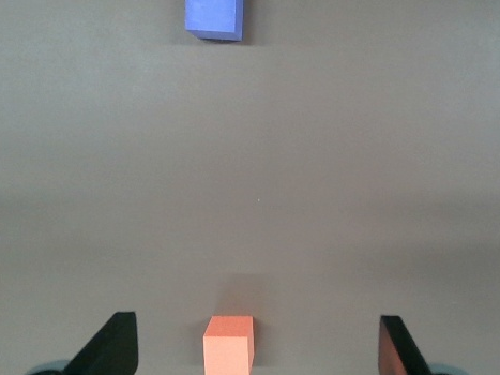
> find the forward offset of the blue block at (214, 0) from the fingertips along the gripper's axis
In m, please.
0.35 m.
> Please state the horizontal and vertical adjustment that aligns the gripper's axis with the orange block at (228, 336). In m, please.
Left: 0.07 m and down: 0.21 m.
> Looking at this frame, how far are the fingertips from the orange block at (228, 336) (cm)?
43 cm.
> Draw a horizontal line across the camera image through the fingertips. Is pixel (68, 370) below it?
Yes.
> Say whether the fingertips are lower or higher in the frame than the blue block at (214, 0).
Lower.
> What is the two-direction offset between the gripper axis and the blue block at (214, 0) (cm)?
Left: 7 cm and up: 22 cm.
